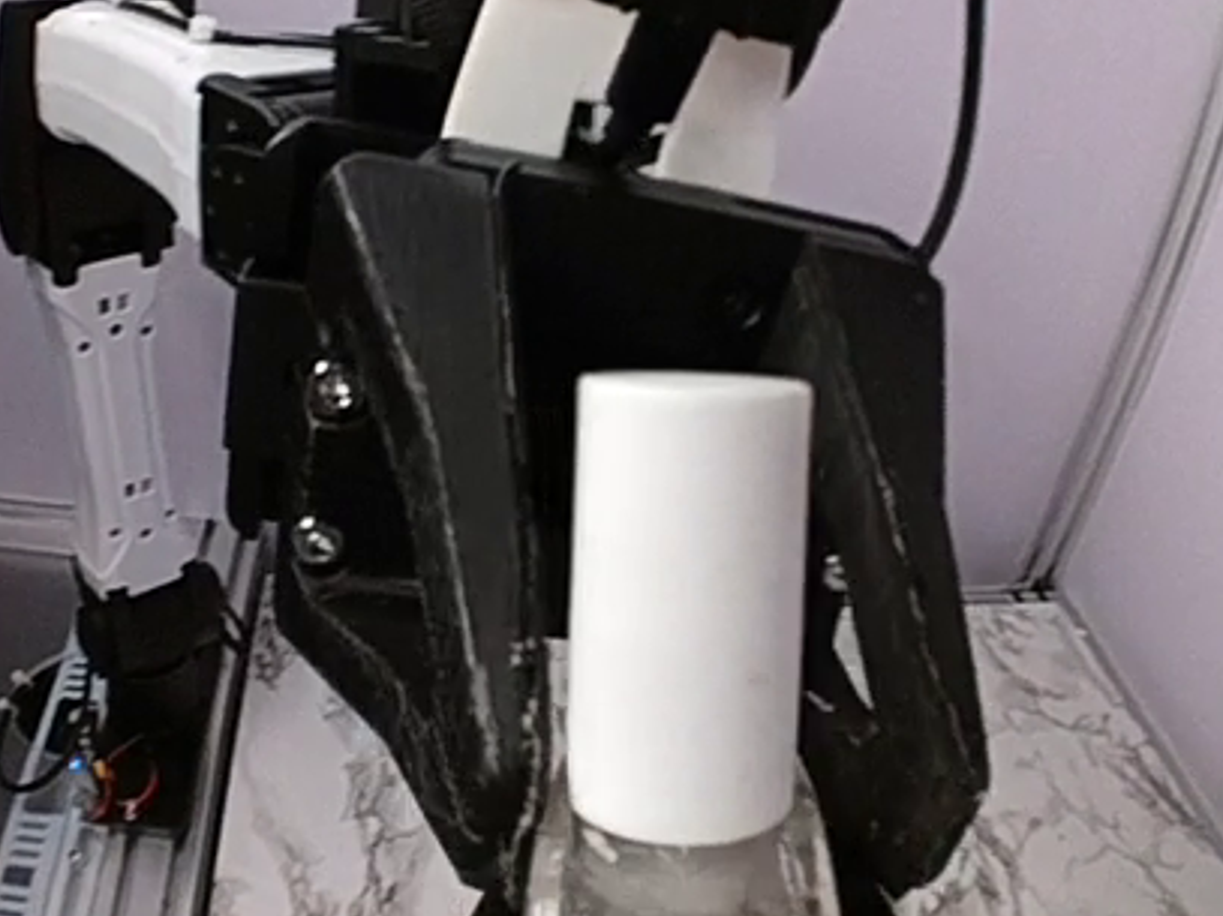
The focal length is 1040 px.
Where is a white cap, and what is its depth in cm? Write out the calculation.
Location: (692, 464)
Opposite edges: (573, 604), (801, 614)
Apparent size = sqrt((801 - 573)^2 + (614 - 604)^2) = 228 px
True size: about 1.4 cm
Depth = focal length * true size / apparent size = 1040 * 1.4 / 228 = 6.4 cm
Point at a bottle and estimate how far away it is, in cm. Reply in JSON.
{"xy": [683, 914], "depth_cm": 6.2}
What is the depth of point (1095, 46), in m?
0.75
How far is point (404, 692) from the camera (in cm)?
9.5
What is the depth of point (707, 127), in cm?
15.2
